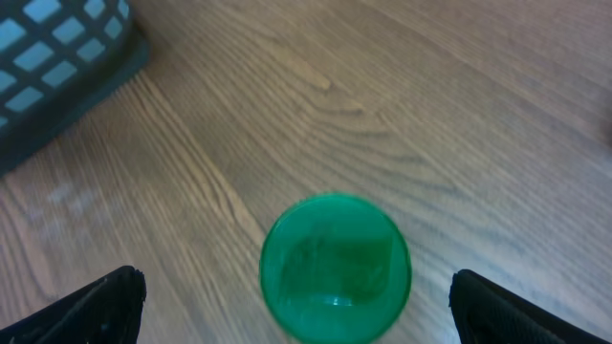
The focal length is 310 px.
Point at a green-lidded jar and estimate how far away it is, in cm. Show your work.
Location: (337, 268)
Edge pixels: (260, 268), (410, 268)
Apparent span = 410 - 260 = 150 px
Actual span: about 6.4 cm
Distance from the camera = focal length * actual span / apparent span = 310 * 6.4 / 150 = 13.2 cm
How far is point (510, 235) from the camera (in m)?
0.197
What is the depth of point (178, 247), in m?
0.241
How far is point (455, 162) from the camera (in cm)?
22.3
